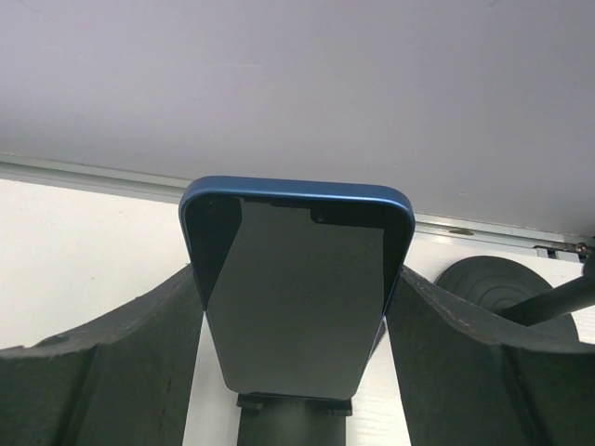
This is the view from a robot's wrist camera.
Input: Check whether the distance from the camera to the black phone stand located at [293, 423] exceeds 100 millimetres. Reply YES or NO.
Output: YES
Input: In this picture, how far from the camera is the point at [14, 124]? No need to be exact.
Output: It's roughly 339 millimetres from the lens.
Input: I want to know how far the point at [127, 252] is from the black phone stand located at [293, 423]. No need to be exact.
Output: Looks like 185 millimetres.
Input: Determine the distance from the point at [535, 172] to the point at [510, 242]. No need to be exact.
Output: Around 86 millimetres.
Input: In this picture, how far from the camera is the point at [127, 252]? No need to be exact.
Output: 297 millimetres from the camera.
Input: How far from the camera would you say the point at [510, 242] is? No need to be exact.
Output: Close to 365 millimetres.
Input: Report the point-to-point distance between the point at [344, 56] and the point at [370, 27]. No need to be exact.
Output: That's roughly 25 millimetres.
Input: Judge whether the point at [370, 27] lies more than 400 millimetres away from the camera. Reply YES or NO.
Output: NO
